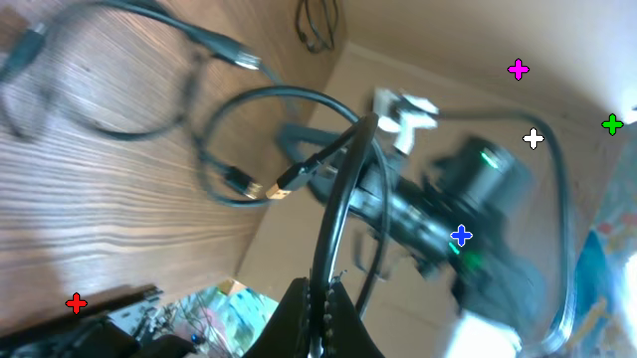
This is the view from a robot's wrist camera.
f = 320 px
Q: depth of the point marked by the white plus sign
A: Approximately 810 millimeters.
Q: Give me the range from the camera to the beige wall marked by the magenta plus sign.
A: Approximately 721 millimeters.
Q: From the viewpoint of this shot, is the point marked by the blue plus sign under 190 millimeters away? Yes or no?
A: No.
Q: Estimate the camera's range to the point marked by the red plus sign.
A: Approximately 416 millimeters.
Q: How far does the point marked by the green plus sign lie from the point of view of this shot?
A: Approximately 750 millimeters.
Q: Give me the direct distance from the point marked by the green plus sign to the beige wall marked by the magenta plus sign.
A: Approximately 270 millimeters.
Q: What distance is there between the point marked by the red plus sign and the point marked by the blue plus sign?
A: Approximately 475 millimeters.
